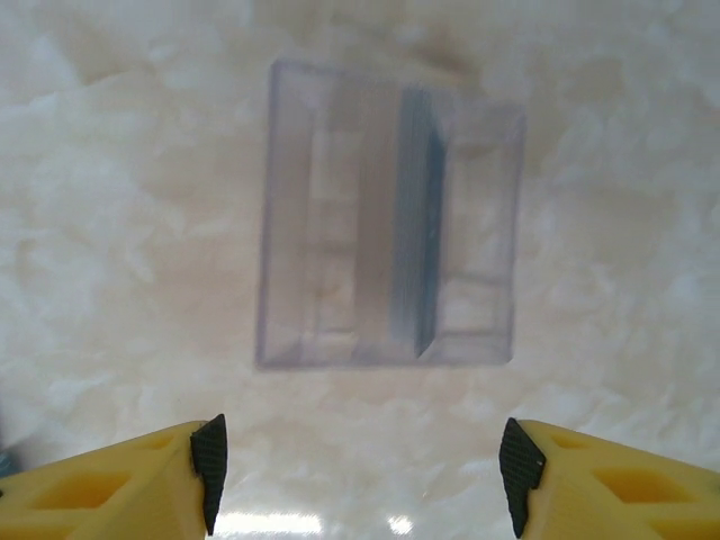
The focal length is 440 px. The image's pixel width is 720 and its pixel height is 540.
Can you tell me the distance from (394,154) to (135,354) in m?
0.152

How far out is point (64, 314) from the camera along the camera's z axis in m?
0.194

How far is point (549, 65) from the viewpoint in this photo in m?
0.227

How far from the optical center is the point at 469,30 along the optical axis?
0.219 meters

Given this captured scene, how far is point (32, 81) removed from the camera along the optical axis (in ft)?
0.624

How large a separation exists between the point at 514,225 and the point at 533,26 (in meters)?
0.103

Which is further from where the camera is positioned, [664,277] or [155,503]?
[664,277]

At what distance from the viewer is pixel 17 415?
0.192 meters

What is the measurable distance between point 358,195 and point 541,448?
0.157 meters

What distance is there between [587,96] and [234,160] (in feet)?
0.604

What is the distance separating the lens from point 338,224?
212 millimetres

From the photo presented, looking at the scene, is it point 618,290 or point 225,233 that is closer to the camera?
point 225,233

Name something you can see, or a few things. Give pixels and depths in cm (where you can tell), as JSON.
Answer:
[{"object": "cards", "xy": [420, 225], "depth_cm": 21.8}, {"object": "clear stand", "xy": [304, 235]}]

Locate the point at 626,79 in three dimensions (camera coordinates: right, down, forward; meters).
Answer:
(0.142, -0.104, 0.234)

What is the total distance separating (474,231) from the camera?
22.2 centimetres

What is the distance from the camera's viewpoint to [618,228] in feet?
0.770

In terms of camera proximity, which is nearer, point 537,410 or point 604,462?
point 604,462

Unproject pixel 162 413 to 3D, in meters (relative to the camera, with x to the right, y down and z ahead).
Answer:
(-0.090, 0.063, 0.201)
